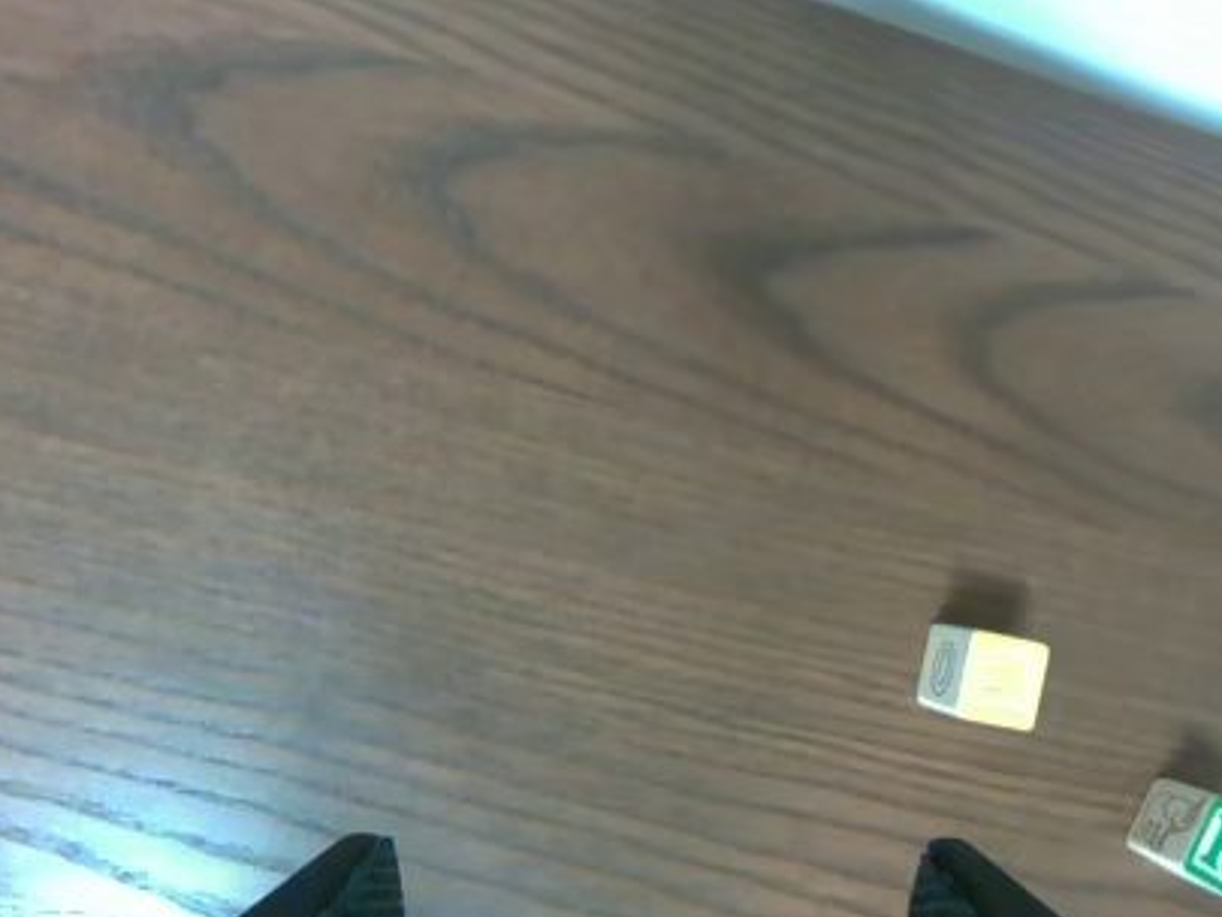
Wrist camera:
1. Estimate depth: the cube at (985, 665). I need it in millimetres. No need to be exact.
334
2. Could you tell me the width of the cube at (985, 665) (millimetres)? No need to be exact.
39
